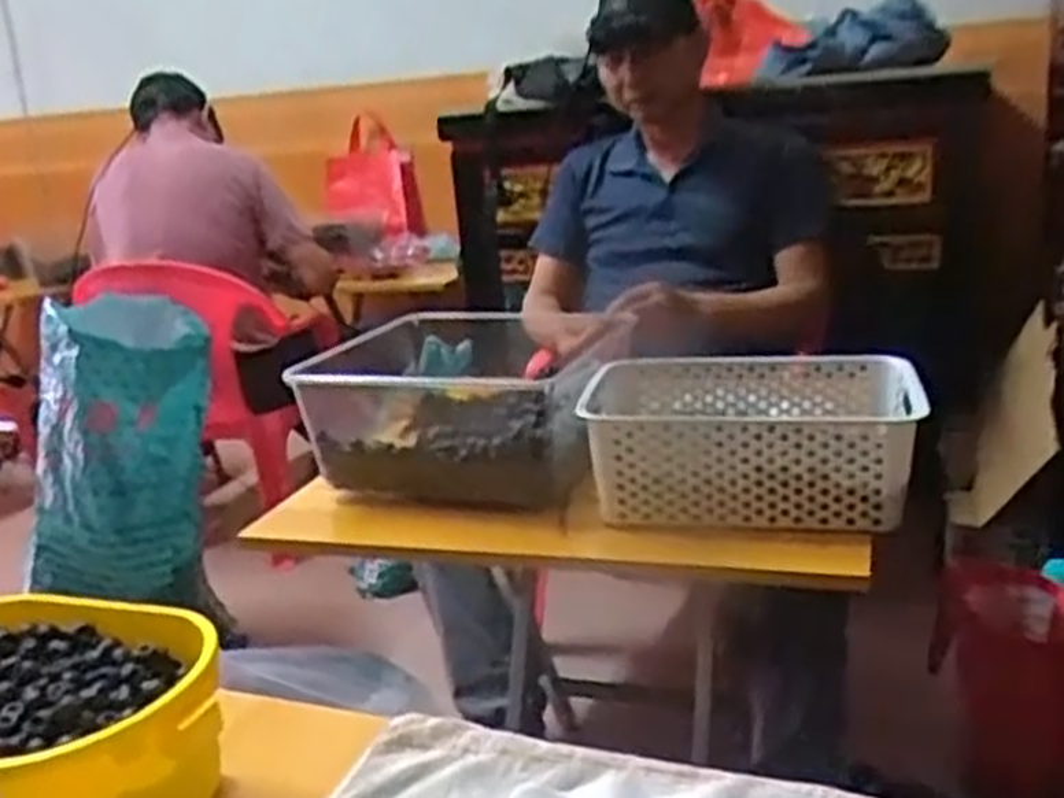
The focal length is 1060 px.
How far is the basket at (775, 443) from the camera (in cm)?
104.7
